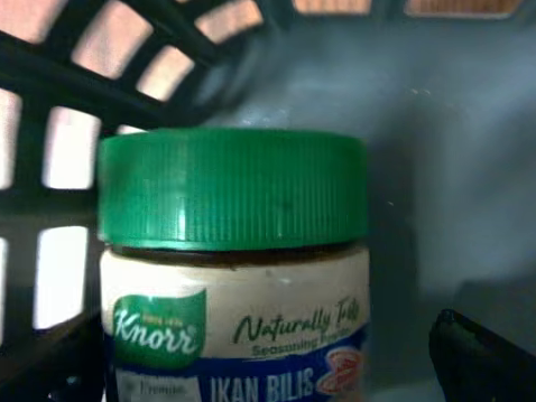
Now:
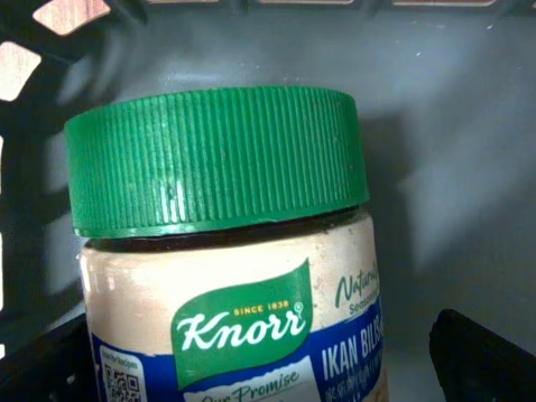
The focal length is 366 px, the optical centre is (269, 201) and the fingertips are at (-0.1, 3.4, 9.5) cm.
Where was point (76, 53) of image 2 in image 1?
[219, 59]
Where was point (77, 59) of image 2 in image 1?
[219, 65]
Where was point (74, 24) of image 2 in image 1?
[229, 33]
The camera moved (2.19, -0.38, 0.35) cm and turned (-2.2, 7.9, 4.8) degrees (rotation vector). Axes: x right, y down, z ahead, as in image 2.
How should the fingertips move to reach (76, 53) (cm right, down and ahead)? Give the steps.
Same point in image 1: (219, 59)
Lens distortion: small
With the camera's turn undone = (219, 59) rotated by (2.2, -7.9, -4.8) degrees = (152, 45)
Disparity in x = 152 - 76 = 76 px
Pixels from centre = 152 - 269 = -117 px
Depth = (focal length * move right - pixels from centre * move ahead) / disparity = (366 * 2.19 - (-117) * 0.35) / 76 = (801.54 - (-40.95)) / 76 = 842.49 / 76 = 11.1 cm
Right of the camera = (x - centre x) * depth / focal length = (76 - 269) * 11.1 / 366 = -5.9 cm
Down from the camera = (y - centre y) * depth / focal length = (53 - 201) * 11.1 / 366 = -4.5 cm
From the fingertips = (right, down, depth) - fingertips = (-5.9, -4.5, 11.1) - (-0.1, 3.4, 9.5) = (-5.8, -7.9, 1.6) cm
Between the fingers? no
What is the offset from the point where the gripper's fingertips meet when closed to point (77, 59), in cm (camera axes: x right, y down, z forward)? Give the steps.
Same point in image 1: (219, 65)
Lens distortion: small
With the camera's turn undone = (219, 65) rotated by (2.2, -7.9, -4.8) degrees = (153, 51)
Disparity in x = 153 - 77 = 76 px
Pixels from centre = 153 - 269 = -116 px
Depth = (focal length * move right - pixels from centre * move ahead) / disparity = (366 * 2.19 - (-116) * 0.35) / 76 = (801.54 - (-40.6)) / 76 = 842.14 / 76 = 11.1 cm
Right of the camera = (x - centre x) * depth / focal length = (77 - 269) * 11.1 / 366 = -5.8 cm
Down from the camera = (y - centre y) * depth / focal length = (59 - 201) * 11.1 / 366 = -4.3 cm
From the fingertips = (right, down, depth) - fingertips = (-5.8, -4.3, 11.1) - (-0.1, 3.4, 9.5) = (-5.7, -7.7, 1.6) cm
Between the fingers? no
